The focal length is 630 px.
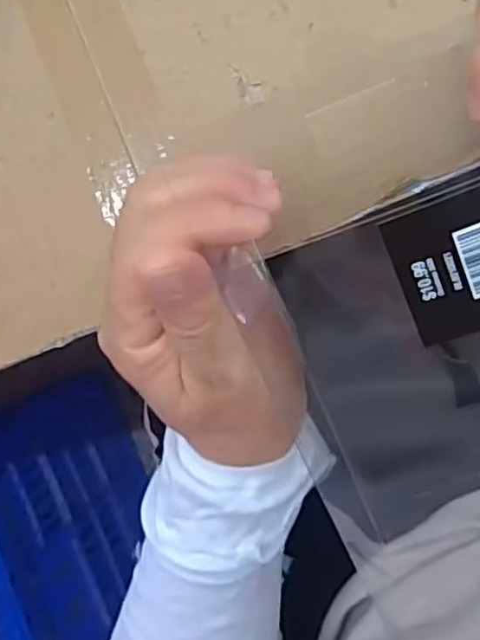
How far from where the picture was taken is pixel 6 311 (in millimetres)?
299

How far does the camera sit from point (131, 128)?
0.272 meters

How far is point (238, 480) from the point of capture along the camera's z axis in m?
0.246

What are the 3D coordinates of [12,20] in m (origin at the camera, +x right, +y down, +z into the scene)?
(-0.108, -0.141, 0.276)

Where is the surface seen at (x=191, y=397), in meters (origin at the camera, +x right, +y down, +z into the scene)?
(-0.015, 0.022, 0.210)

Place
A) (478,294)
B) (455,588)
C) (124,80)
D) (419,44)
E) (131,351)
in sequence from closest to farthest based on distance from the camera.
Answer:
(478,294)
(131,351)
(419,44)
(124,80)
(455,588)

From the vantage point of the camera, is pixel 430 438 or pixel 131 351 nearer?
pixel 131 351

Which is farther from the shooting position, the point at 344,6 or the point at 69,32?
the point at 69,32

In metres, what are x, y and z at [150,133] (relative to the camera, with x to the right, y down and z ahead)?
(-0.040, -0.083, 0.269)

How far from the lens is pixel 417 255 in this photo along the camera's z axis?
0.576 feet

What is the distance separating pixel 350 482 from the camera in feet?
1.128

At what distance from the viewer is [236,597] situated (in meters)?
0.272

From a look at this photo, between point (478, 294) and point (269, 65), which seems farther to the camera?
point (269, 65)

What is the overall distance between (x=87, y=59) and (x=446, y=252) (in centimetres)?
19.0

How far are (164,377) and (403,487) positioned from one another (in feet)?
0.606

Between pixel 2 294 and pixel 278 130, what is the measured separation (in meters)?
0.148

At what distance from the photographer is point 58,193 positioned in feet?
0.935

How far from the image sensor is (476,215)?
0.555 ft

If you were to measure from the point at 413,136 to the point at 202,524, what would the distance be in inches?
6.69

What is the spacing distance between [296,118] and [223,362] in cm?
11.9

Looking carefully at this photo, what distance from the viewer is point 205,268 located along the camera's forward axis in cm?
17.9

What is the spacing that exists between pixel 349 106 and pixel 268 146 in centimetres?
3.9

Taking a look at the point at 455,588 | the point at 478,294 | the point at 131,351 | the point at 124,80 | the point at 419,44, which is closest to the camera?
the point at 478,294
